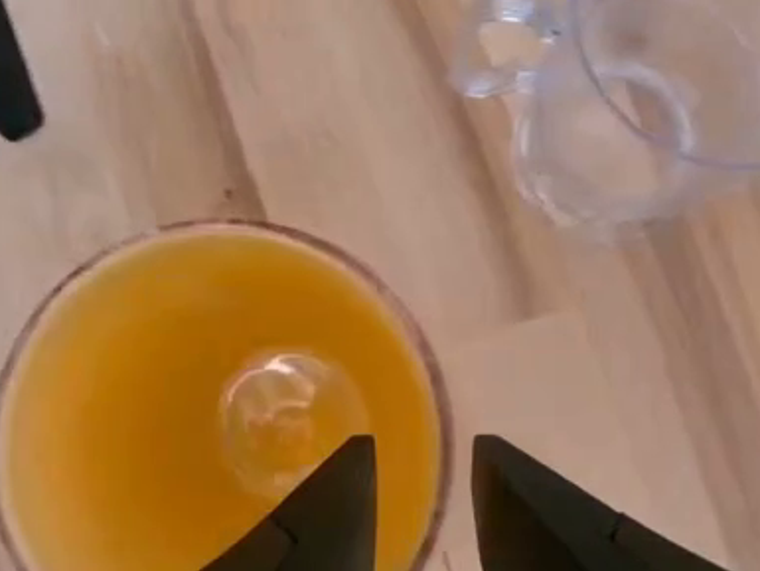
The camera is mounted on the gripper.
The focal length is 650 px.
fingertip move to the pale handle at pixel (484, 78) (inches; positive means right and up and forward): 1.1, 2.6, 5.9
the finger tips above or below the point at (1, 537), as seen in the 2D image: above
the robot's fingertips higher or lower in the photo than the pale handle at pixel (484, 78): lower
